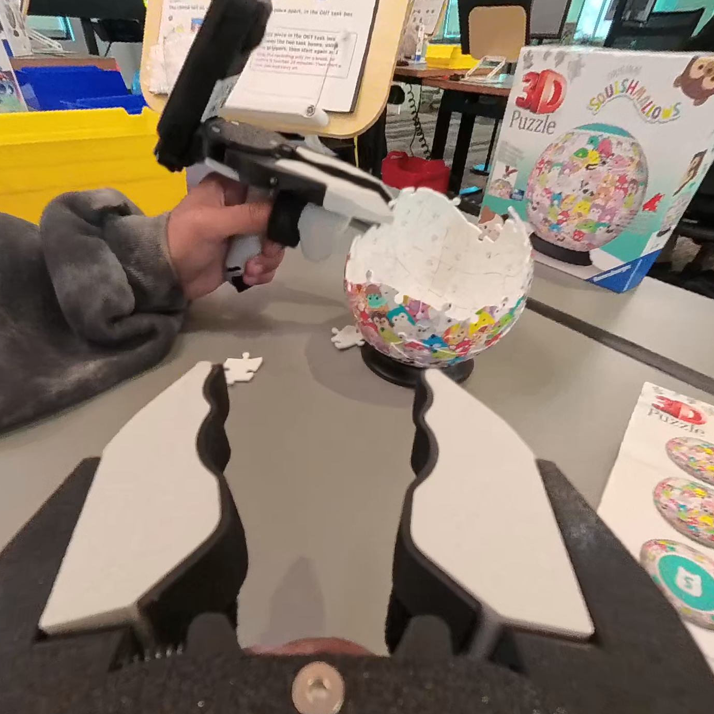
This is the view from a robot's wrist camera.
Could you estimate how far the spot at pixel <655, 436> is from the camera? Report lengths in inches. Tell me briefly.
The spot at pixel <655, 436> sits about 11.6 inches away.
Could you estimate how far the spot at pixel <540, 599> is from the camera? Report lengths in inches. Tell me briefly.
The spot at pixel <540, 599> sits about 2.4 inches away.
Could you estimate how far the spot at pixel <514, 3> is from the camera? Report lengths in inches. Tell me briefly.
The spot at pixel <514, 3> sits about 94.5 inches away.
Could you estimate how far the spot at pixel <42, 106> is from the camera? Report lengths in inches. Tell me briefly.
The spot at pixel <42, 106> sits about 53.2 inches away.
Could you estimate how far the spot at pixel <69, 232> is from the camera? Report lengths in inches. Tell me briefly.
The spot at pixel <69, 232> sits about 11.5 inches away.
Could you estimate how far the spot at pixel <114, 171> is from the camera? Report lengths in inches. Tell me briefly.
The spot at pixel <114, 171> sits about 20.3 inches away.
